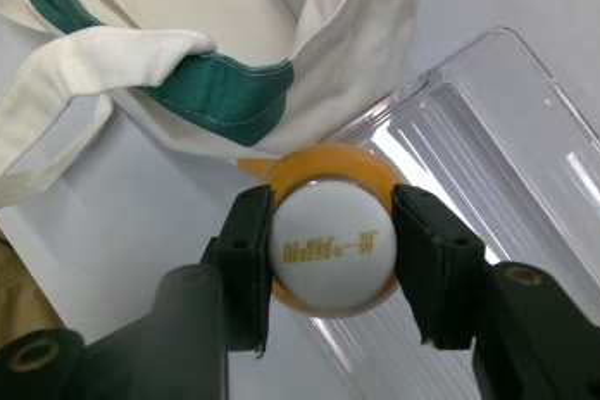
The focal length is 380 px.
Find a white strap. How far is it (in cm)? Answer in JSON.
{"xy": [106, 59], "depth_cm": 13.1}
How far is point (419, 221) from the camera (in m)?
0.085
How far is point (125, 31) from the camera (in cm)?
13.1
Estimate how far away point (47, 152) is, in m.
0.272
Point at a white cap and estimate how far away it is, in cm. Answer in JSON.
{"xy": [331, 231], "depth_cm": 8.6}
